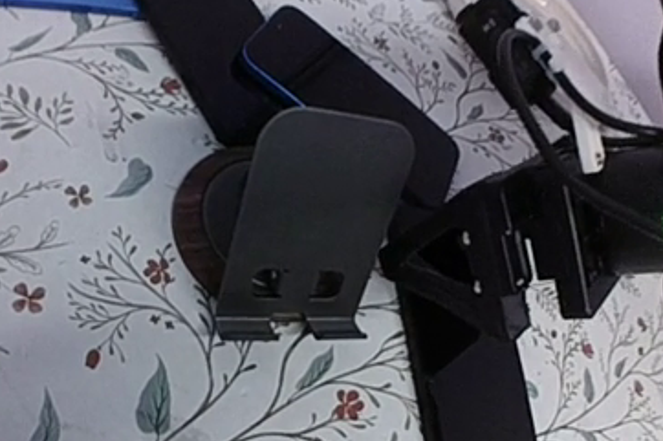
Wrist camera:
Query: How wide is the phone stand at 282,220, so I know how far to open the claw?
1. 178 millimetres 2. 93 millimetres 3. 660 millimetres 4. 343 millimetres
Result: 2
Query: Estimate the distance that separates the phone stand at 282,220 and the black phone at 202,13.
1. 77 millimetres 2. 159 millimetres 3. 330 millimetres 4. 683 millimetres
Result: 2
